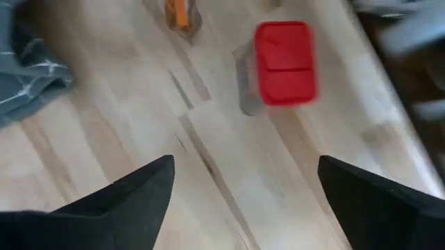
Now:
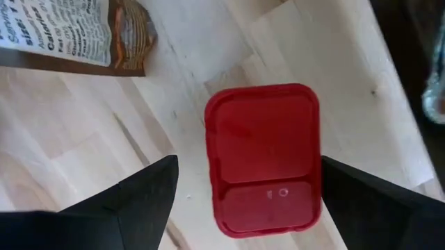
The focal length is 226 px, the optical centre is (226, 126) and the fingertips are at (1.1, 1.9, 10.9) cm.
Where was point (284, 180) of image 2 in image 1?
[298, 69]
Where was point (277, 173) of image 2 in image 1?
[294, 65]
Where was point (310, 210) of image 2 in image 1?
[313, 87]
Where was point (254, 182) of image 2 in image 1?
[283, 69]
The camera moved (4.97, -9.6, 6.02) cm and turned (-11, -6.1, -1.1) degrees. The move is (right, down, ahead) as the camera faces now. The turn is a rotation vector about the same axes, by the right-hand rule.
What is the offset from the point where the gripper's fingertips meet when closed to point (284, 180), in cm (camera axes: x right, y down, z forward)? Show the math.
Same point in image 1: (298, 69)
Lens distortion: small
Without the rotation = (298, 69) rotated by (11, 6.1, 1.1) degrees = (334, 18)
Parallax in y = 18 - 180 = -162 px
Pixels from centre = 18 - 126 = -108 px
Depth = (focal length * move down - pixels from centre * move ahead) / parallax = (226 * (-9.6) - (-108) * 6.02) / (-162) = (-2169.6 - (-650.16)) / (-162) = -1519.44 / (-162) = 9.4 cm
Right of the camera = (x - centre x) * depth / focal length = (284 - 226) * 9.4 / 226 = 2.4 cm
Down from the camera = (y - centre y) * depth / focal length = (180 - 126) * 9.4 / 226 = 2.2 cm
From the fingertips = (right, down, depth) - fingertips = (2.4, 2.2, 9.4) - (1.1, 1.9, 10.9) = (1.3, 0.3, -1.5) cm
Would the fingertips close on that exact spot? yes
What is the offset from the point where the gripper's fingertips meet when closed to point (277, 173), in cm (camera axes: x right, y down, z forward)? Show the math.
Same point in image 1: (294, 65)
Lens distortion: small
Without the rotation = (294, 65) rotated by (11, 6.1, 1.1) degrees = (329, 13)
Parallax in y = 13 - 173 = -160 px
Pixels from centre = 13 - 126 = -113 px
Depth = (focal length * move down - pixels from centre * move ahead) / parallax = (226 * (-9.6) - (-113) * 6.02) / (-160) = (-2169.6 - (-680.26)) / (-160) = -1489.34 / (-160) = 9.3 cm
Right of the camera = (x - centre x) * depth / focal length = (277 - 226) * 9.3 / 226 = 2.1 cm
Down from the camera = (y - centre y) * depth / focal length = (173 - 126) * 9.3 / 226 = 1.9 cm
From the fingertips = (right, down, depth) - fingertips = (2.1, 1.9, 9.3) - (1.1, 1.9, 10.9) = (1.0, 0.0, -1.6) cm
Would the fingertips close on that exact spot? yes
